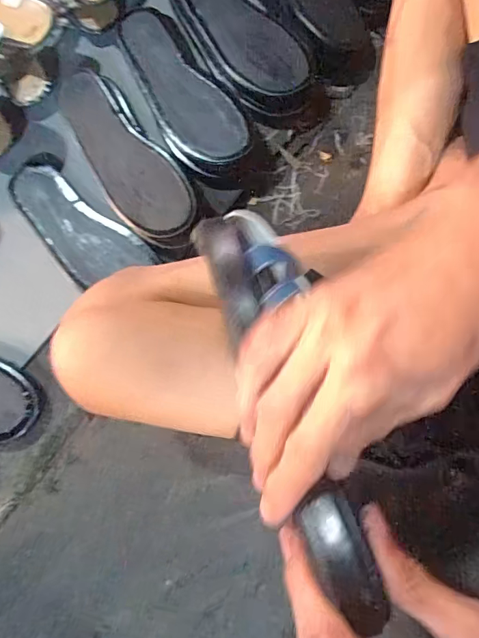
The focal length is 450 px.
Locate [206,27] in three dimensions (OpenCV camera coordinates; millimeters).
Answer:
(-44, -380, 544)

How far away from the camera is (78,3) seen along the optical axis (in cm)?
56.1

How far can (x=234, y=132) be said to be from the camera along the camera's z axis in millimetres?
530

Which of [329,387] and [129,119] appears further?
[129,119]

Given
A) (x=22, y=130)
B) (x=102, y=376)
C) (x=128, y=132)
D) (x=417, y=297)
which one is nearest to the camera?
(x=417, y=297)

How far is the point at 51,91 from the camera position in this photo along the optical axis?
22.96 inches

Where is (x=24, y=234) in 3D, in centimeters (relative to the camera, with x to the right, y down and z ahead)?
(-28.8, -11.6, 60.0)

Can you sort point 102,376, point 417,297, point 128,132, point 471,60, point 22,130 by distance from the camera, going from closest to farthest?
point 417,297, point 102,376, point 471,60, point 128,132, point 22,130

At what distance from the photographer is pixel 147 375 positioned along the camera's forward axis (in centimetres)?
36.2

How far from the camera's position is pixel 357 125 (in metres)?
0.58

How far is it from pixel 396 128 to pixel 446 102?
0.201 feet

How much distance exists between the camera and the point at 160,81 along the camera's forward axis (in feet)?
1.76

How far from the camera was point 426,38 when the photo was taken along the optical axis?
445mm

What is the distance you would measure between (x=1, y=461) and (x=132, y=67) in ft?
1.72

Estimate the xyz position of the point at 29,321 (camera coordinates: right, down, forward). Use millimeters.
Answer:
(-272, 0, 595)

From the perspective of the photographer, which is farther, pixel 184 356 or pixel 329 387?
pixel 184 356

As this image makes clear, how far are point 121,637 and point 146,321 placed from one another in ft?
1.32

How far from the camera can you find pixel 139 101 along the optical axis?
1.809ft

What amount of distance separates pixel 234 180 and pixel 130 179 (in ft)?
0.43

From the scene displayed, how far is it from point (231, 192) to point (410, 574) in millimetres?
459

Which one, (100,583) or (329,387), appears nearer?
(329,387)

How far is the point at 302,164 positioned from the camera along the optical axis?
582 millimetres

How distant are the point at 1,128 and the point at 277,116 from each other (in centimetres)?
37.3
